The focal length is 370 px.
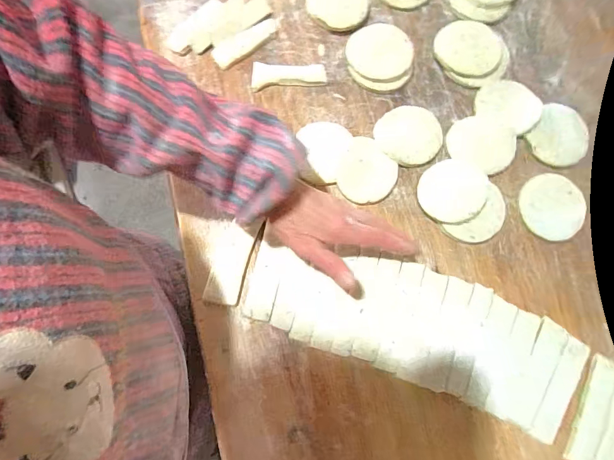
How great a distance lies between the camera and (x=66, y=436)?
6.67 inches

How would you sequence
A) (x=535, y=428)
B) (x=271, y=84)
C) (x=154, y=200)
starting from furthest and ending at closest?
(x=154, y=200) > (x=271, y=84) > (x=535, y=428)

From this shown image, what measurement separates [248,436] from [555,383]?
32.1cm

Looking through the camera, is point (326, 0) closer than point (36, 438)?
No

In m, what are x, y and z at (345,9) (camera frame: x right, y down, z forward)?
(0.050, -0.282, 0.474)

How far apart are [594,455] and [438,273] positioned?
0.768 feet

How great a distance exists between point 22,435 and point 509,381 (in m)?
0.404

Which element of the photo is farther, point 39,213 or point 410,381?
point 410,381

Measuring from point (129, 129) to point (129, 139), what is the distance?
0.011 meters

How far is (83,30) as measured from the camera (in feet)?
0.820

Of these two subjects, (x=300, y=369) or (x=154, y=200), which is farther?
(x=154, y=200)

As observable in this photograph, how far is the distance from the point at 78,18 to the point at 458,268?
0.410m

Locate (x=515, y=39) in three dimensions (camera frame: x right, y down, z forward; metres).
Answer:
(0.275, -0.252, 0.491)

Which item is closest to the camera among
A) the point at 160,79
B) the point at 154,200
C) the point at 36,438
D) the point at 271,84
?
the point at 36,438

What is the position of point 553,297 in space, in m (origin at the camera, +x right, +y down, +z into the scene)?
(0.273, 0.075, 0.412)

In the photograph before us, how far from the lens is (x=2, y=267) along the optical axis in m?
0.160

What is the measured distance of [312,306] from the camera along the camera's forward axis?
1.306 feet

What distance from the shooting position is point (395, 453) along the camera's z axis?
380 millimetres

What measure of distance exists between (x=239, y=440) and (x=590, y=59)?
2.055 ft

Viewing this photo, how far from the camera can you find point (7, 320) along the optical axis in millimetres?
158

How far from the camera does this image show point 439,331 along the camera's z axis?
397 mm

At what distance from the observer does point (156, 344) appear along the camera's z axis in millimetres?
273

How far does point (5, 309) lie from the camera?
15.7 centimetres
